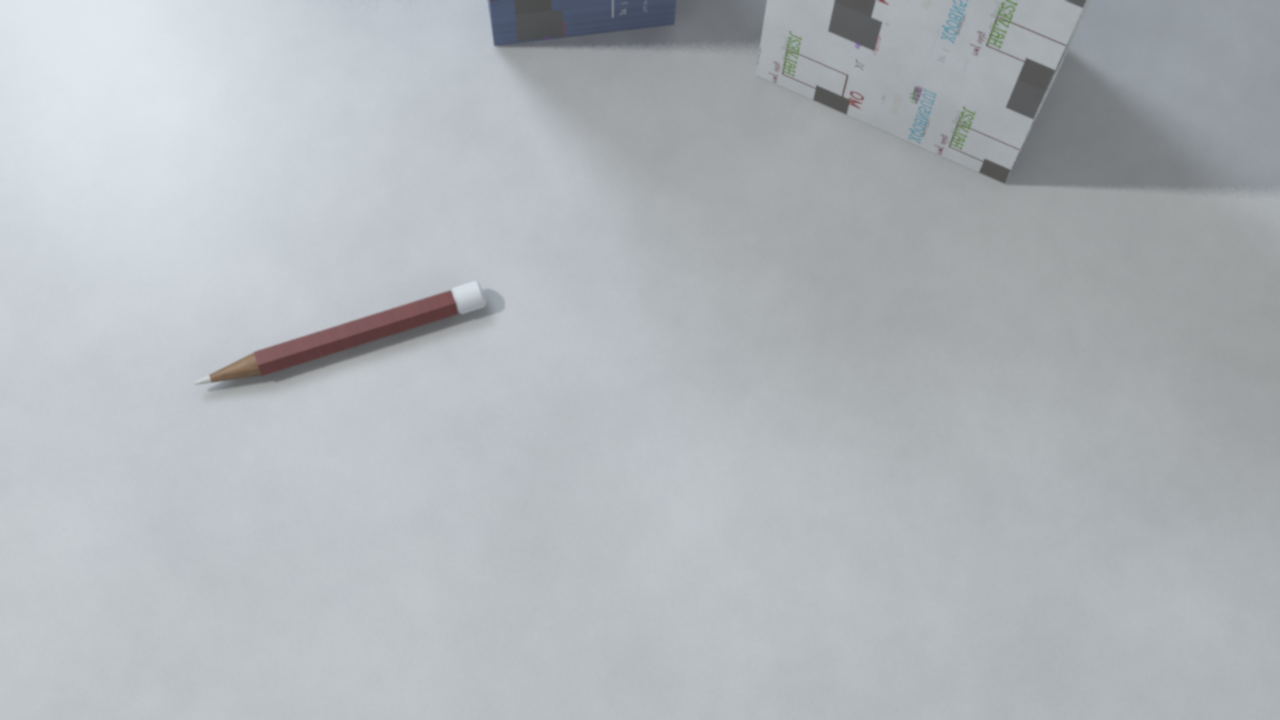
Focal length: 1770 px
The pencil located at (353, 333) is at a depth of 591 mm.
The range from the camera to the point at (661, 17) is 645 mm.
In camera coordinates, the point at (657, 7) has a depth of 638 mm.
